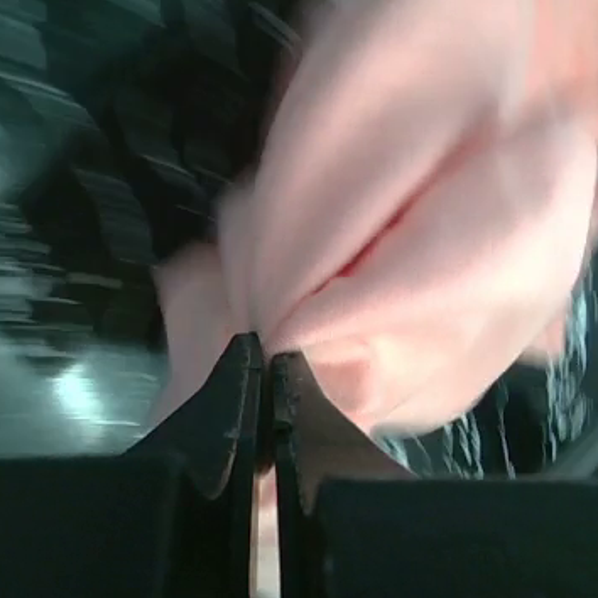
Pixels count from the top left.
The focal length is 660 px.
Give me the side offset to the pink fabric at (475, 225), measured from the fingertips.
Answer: Right: 5.7 cm.
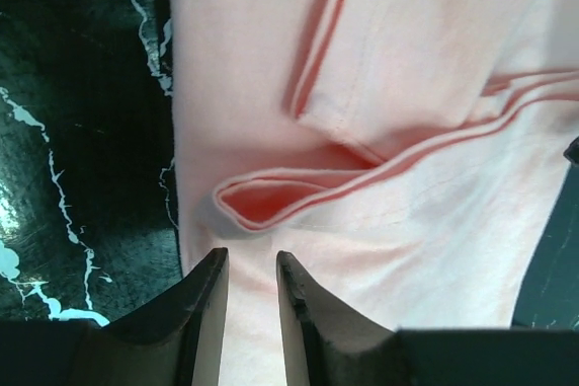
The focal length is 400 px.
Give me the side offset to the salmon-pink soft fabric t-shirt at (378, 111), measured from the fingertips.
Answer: Right: 4.6 cm.
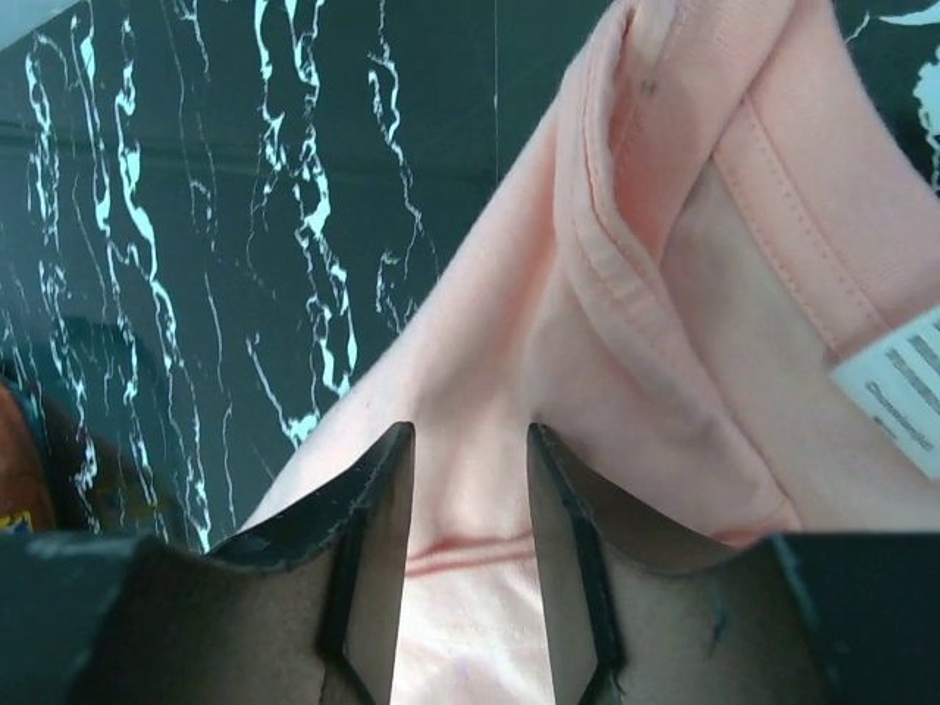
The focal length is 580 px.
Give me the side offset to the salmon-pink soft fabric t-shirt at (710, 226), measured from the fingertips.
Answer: Right: 5.1 cm.
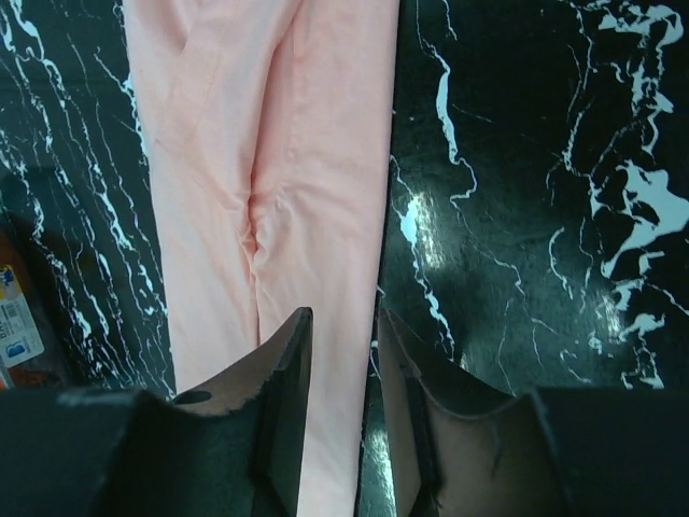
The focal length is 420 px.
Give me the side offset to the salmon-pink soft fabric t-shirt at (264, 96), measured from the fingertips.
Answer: Left: 5.5 cm.
